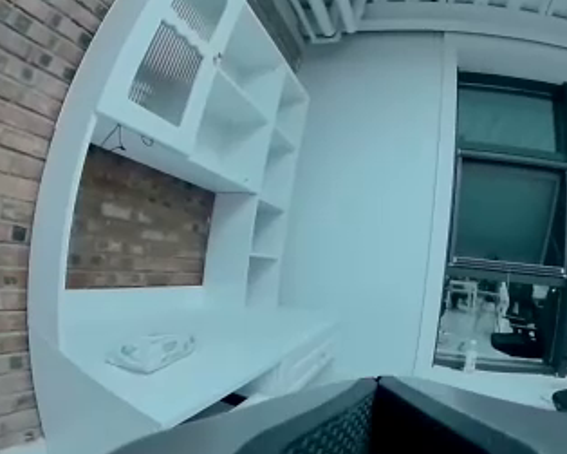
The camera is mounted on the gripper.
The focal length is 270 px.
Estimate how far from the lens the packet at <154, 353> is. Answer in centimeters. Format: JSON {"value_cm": 50.5}
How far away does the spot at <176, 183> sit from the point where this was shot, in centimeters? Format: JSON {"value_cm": 115.7}
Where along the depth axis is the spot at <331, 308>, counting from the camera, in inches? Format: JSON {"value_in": 58.6}
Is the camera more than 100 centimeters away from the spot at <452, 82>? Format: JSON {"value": true}
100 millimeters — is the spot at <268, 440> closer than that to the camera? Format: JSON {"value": true}
